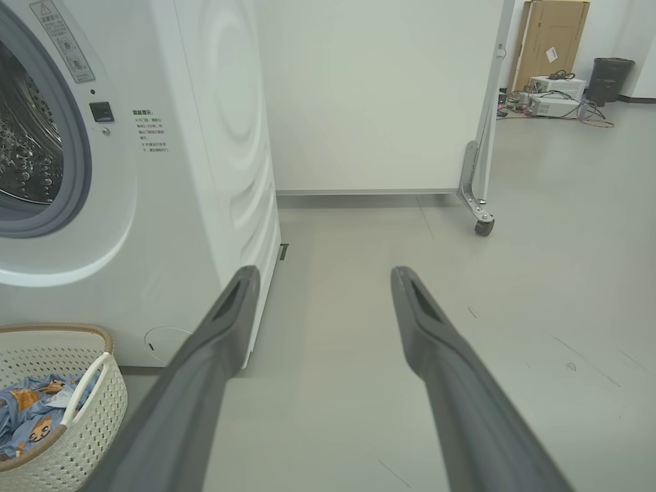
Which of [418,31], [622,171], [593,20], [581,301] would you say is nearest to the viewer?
[581,301]

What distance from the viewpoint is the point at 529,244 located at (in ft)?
3.078

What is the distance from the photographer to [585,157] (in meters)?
1.531

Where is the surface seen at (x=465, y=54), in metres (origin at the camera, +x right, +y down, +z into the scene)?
(0.348, -0.492, 0.904)

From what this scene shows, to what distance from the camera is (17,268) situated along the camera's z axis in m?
0.470

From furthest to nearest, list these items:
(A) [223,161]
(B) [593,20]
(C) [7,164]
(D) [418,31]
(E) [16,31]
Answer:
1. (B) [593,20]
2. (D) [418,31]
3. (C) [7,164]
4. (A) [223,161]
5. (E) [16,31]

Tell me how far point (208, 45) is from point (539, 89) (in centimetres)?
273.3

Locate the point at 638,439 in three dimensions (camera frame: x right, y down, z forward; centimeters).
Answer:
(46.4, 28.8, 47.7)

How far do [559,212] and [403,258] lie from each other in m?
0.586

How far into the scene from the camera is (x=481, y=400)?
0.069 meters

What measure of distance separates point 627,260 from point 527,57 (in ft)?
7.753

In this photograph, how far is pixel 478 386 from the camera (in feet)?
0.239

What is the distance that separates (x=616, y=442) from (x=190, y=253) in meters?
0.674

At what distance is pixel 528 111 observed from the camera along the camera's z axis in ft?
7.266

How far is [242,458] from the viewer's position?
46.5 centimetres

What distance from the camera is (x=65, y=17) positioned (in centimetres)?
31.5

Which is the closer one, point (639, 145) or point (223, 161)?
point (223, 161)

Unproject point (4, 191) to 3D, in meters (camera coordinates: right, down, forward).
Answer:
(-0.516, -0.088, 0.496)

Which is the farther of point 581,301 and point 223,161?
point 581,301

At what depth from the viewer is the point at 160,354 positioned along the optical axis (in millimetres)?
550

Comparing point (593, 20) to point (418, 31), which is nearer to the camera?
point (418, 31)

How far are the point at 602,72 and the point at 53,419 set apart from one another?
3416 millimetres

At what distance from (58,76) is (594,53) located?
343.5cm
